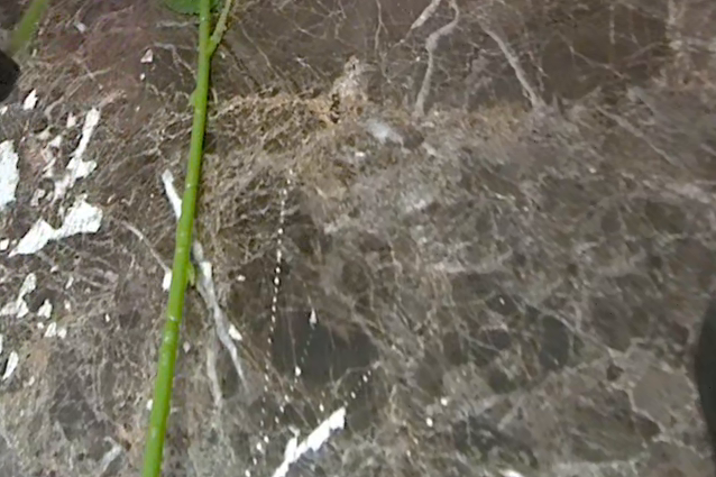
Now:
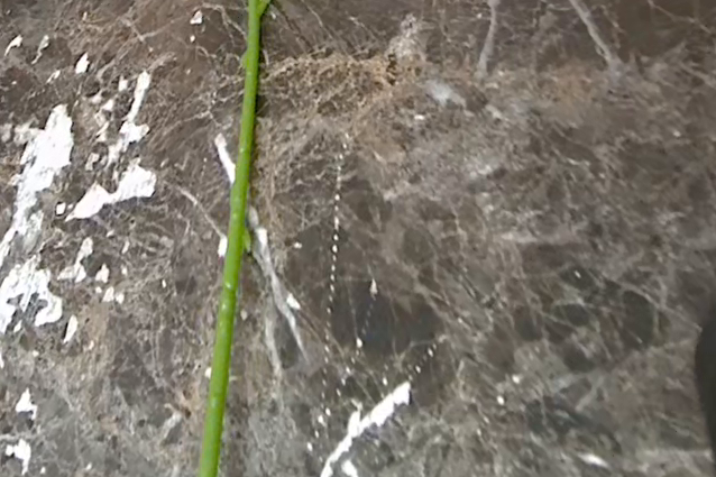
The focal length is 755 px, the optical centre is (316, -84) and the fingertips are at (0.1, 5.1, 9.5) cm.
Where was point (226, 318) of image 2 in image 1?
[169, 350]
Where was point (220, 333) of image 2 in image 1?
[162, 365]
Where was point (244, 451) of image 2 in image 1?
out of view
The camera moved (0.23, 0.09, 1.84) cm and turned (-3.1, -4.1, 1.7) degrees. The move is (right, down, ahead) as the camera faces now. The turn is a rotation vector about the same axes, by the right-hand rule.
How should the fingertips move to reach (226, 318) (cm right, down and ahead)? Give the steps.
Same point in image 1: (169, 350)
Lens distortion: small, but non-square pixels can throw off triangulation
Depth by eye ~ 26.5 cm
Right of the camera ~ -3.2 cm
Down from the camera ~ 13.2 cm
From the fingertips = (right, down, depth) - fingertips = (-3.2, 13.2, 26.5) - (0.1, 5.1, 9.5) = (-3.3, 8.1, 17.0) cm
Between the fingers? no
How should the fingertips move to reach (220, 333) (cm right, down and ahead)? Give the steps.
Same point in image 1: (162, 365)
Lens distortion: small, but non-square pixels can throw off triangulation
Depth by eye ~ 26.3 cm
Right of the camera ~ -3.4 cm
Down from the camera ~ 13.6 cm
From the fingertips = (right, down, depth) - fingertips = (-3.4, 13.6, 26.3) - (0.1, 5.1, 9.5) = (-3.5, 8.5, 16.8) cm
Between the fingers? no
